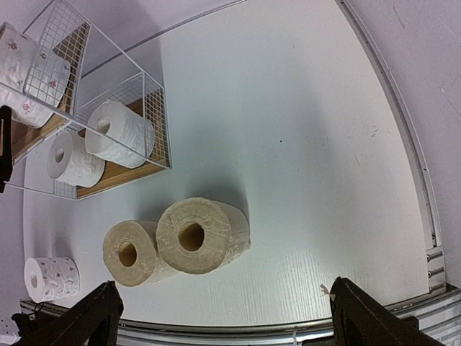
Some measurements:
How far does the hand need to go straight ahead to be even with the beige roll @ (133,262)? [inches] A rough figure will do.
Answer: about 8 inches
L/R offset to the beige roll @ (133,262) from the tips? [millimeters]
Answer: left: 145 millimeters
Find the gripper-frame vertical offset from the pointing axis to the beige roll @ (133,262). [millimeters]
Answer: down: 203 millimeters
